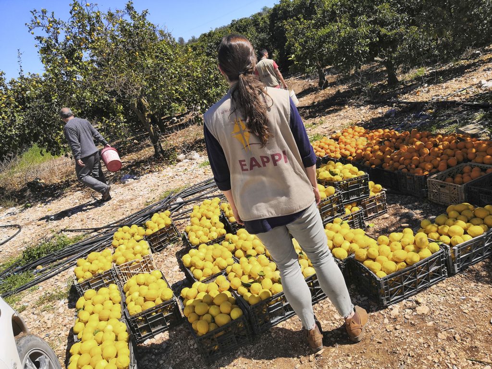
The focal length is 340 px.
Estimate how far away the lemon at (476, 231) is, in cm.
337.5
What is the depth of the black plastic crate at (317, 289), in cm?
340.8
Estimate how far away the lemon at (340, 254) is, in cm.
355.9
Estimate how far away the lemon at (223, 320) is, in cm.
311.3
